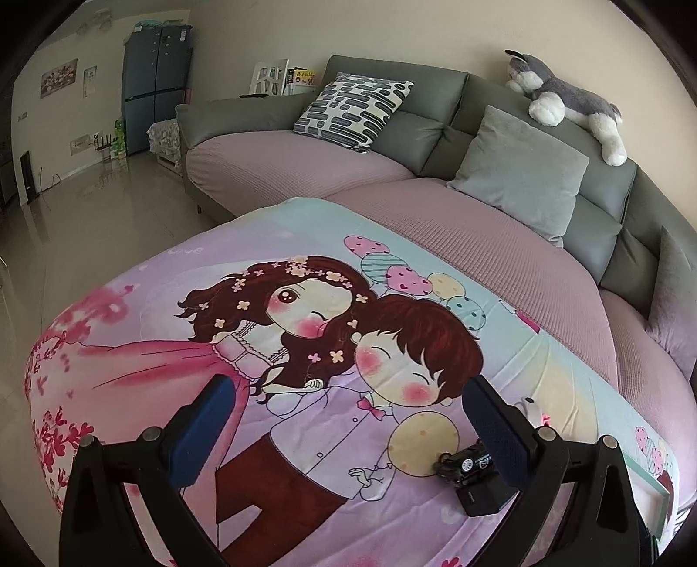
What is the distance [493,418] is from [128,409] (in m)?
0.25

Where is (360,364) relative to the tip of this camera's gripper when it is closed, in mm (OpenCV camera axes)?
(12, 24, 112)

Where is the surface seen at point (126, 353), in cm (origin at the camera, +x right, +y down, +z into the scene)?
(-20.9, 5.0, 18.6)

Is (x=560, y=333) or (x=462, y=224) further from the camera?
(x=462, y=224)

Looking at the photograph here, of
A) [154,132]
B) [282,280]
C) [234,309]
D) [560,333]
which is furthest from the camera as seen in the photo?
[154,132]

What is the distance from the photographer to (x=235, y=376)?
8.23 inches

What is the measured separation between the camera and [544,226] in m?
0.59

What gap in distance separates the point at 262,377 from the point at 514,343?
0.966ft

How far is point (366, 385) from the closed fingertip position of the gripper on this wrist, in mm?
110

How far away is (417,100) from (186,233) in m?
1.28

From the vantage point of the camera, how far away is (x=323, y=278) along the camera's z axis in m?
0.31

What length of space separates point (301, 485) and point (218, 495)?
63 mm

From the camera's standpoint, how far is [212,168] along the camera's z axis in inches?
30.03

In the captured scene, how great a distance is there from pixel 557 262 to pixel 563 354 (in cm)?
35.1

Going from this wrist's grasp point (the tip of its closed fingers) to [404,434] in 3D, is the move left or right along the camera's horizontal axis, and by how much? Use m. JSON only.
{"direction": "right", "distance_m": 0.049}

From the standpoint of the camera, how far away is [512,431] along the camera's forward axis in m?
0.07

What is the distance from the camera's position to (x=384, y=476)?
17.3 cm

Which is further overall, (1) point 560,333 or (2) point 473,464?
(1) point 560,333

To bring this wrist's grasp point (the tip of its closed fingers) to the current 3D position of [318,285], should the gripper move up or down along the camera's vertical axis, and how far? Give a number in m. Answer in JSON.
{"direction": "up", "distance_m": 0.051}

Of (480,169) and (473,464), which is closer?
(473,464)

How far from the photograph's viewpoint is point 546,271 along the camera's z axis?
0.46m

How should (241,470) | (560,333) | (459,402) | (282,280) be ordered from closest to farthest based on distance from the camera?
1. (241,470)
2. (459,402)
3. (282,280)
4. (560,333)

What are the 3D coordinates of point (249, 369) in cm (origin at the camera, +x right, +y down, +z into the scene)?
(-8.5, 6.0, 21.7)

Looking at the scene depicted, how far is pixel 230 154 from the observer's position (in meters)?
0.74

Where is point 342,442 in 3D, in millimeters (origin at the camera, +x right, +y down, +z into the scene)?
(-4, 111, 190)

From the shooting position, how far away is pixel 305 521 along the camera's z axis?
0.453ft

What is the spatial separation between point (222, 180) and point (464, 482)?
36.58 inches
